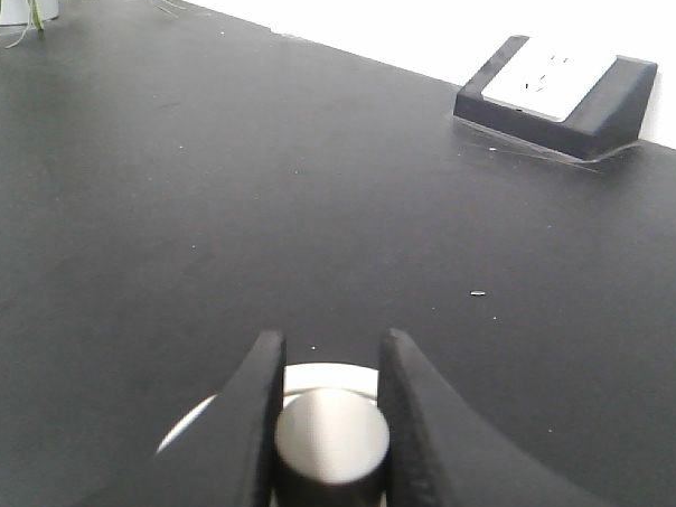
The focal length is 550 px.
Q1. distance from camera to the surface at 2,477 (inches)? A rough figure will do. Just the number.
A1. 8

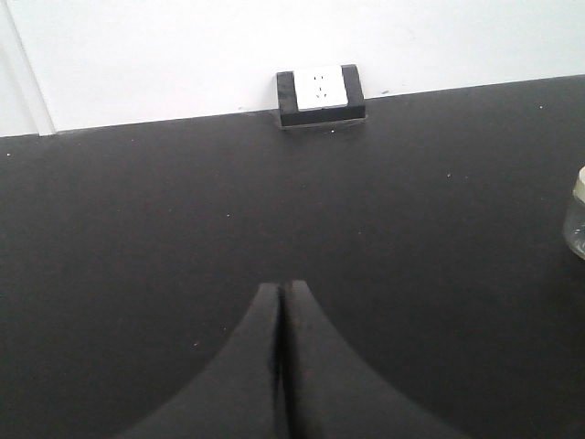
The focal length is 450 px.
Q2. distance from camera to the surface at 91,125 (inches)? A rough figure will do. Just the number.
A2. 33

